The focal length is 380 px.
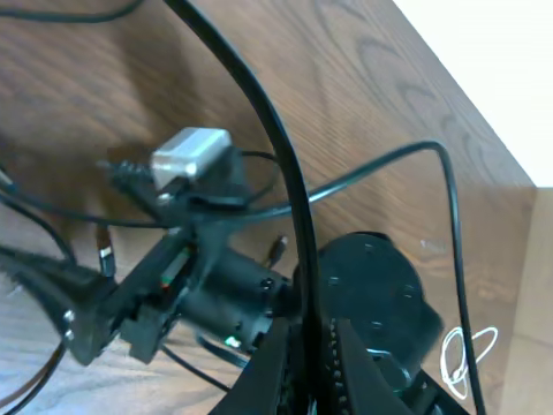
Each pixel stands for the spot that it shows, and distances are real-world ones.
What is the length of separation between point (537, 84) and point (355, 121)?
0.378 metres

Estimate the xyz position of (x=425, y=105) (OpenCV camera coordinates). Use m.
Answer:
(0.245, -0.167, 0.593)

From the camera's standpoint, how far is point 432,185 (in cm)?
61.9

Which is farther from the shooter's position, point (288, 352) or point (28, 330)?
point (28, 330)

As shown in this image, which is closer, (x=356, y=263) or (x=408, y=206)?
(x=356, y=263)

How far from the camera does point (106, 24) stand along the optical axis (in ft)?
0.992

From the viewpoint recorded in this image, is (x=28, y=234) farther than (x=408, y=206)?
No

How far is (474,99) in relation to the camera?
69.3 cm

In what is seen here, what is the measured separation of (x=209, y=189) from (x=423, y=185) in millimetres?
493

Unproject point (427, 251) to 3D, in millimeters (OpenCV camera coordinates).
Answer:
(261, 76, 621)

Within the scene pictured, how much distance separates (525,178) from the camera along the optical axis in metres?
0.912

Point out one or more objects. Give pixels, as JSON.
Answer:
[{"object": "black cable", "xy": [243, 85]}]

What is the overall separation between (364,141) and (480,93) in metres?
0.341

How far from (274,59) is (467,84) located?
17.42 inches

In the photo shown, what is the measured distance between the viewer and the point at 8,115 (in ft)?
0.885

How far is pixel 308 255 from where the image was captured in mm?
99

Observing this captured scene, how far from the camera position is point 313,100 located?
440mm

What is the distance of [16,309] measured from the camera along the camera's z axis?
0.912ft
